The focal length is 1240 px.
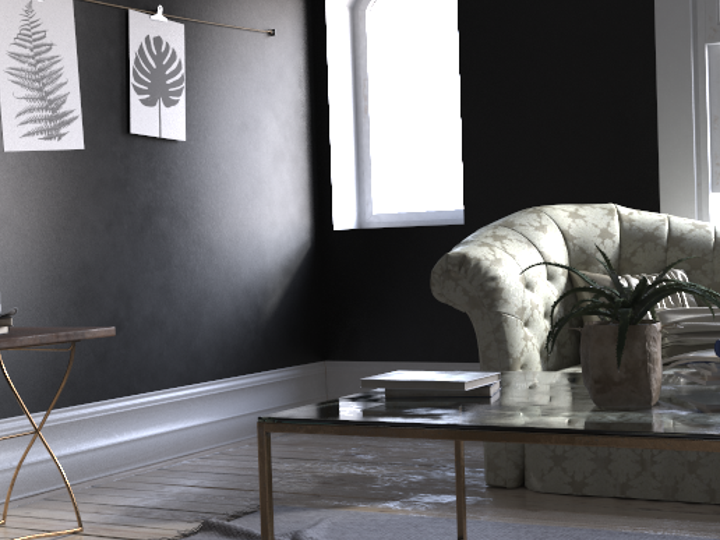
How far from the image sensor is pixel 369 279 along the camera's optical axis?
23.0 feet

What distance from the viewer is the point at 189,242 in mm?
6118

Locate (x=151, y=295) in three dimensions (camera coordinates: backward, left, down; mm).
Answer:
(-5864, 974, 118)

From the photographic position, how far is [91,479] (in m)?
5.42

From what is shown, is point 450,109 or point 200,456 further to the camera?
point 450,109

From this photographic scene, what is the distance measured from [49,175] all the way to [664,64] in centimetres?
294

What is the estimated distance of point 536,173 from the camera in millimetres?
6484

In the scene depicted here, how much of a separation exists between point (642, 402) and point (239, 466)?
3.06m

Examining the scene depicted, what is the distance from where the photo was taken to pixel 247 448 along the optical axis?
20.1ft

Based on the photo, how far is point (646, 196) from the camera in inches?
244

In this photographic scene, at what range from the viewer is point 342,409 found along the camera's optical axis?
3034mm

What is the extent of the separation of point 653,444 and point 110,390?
3.57m

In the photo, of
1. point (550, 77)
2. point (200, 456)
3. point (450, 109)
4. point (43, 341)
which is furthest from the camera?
point (450, 109)

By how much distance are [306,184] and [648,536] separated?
362cm

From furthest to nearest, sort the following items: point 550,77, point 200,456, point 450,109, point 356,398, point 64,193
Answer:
point 450,109 > point 550,77 > point 200,456 > point 64,193 > point 356,398

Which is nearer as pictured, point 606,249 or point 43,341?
point 43,341

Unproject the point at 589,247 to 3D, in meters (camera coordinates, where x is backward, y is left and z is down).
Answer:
(-5.39, -1.01, -0.10)

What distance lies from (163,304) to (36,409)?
93 centimetres

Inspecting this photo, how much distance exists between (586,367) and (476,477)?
2252 millimetres

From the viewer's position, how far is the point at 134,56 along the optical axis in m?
5.78

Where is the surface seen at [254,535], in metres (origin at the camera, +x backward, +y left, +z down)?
(-4.12, 0.35, 0.88)

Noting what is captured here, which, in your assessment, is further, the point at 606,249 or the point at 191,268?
the point at 191,268

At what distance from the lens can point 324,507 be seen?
463cm
